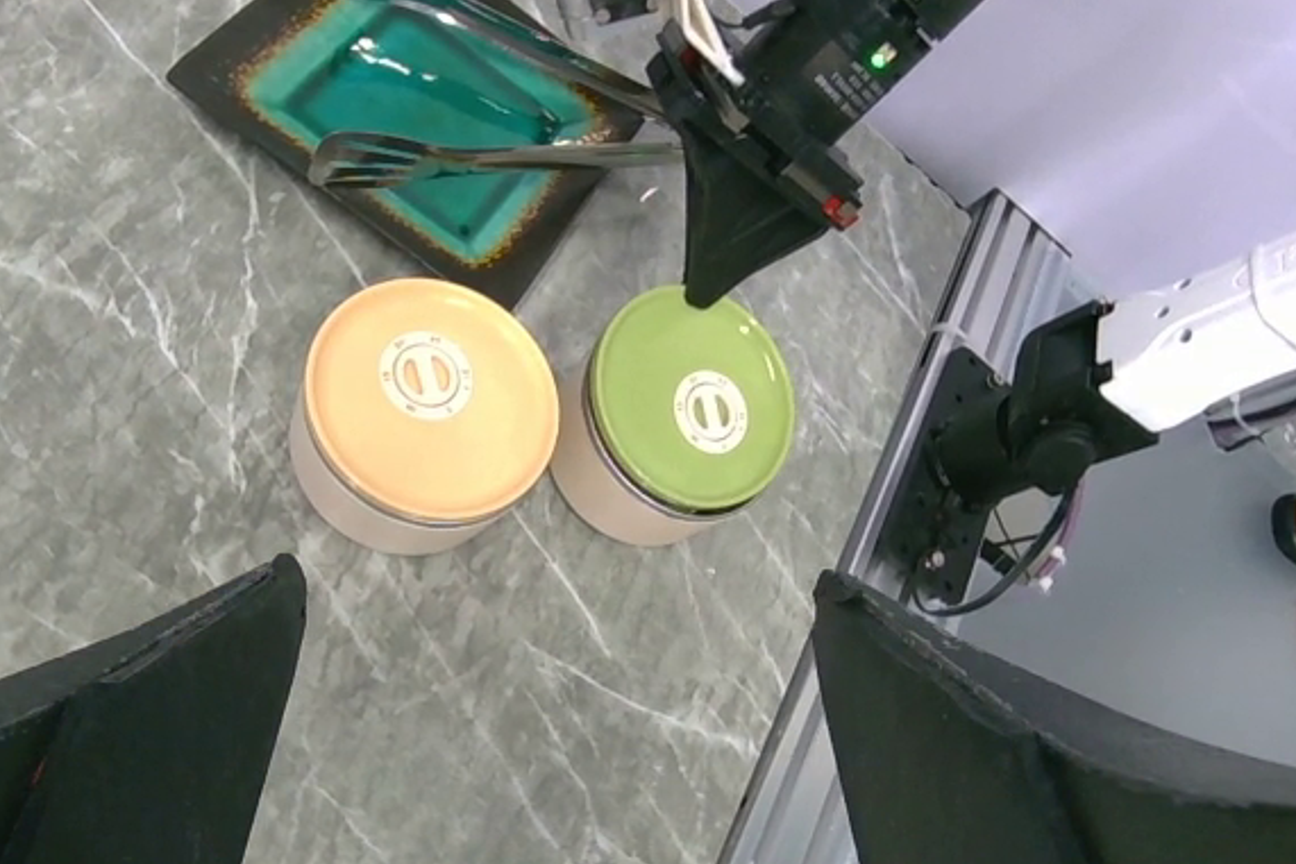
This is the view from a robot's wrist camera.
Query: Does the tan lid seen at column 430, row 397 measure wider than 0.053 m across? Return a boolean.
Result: true
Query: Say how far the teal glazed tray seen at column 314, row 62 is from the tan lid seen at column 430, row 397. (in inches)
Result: 9.2 in
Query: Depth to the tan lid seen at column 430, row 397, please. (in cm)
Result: 39.4 cm
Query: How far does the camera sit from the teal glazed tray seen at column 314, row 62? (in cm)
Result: 48.9 cm
